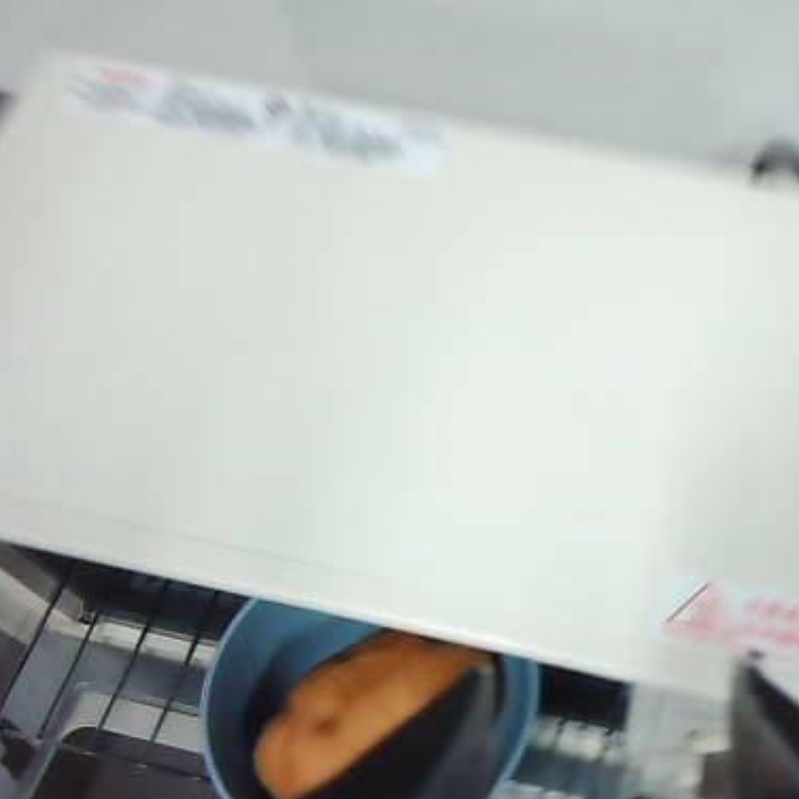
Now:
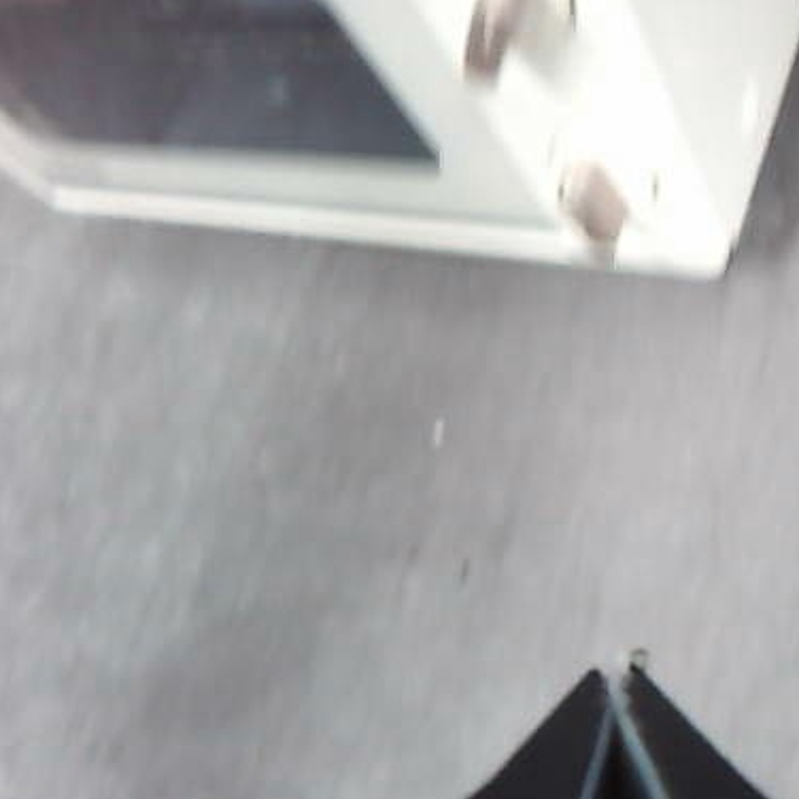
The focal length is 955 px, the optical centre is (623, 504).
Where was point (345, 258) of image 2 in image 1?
hidden
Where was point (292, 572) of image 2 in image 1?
out of view
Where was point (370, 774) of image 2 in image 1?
out of view
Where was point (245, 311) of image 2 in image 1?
hidden
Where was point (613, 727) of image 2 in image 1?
on the gripper
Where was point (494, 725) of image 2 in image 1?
out of view
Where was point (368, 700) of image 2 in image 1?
out of view
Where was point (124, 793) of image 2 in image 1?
out of view
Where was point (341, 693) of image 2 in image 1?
out of view
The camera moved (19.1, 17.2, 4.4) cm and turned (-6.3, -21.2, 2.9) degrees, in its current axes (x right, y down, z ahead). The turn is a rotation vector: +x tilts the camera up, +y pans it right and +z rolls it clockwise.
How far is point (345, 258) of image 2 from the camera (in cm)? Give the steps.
Same point in image 1: hidden, so can't triangulate
Depth ≈ 44.8 cm
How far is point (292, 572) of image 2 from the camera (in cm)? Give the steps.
Same point in image 1: out of view, so can't triangulate
Depth ≈ 39.7 cm
